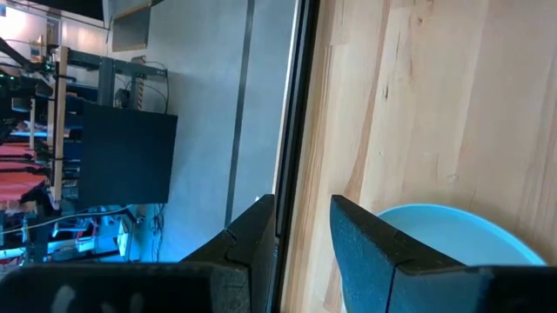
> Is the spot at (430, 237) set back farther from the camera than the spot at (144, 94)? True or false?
false
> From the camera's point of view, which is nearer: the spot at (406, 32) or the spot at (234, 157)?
I'd say the spot at (406, 32).
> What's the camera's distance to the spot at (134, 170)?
Close to 2.37 m.
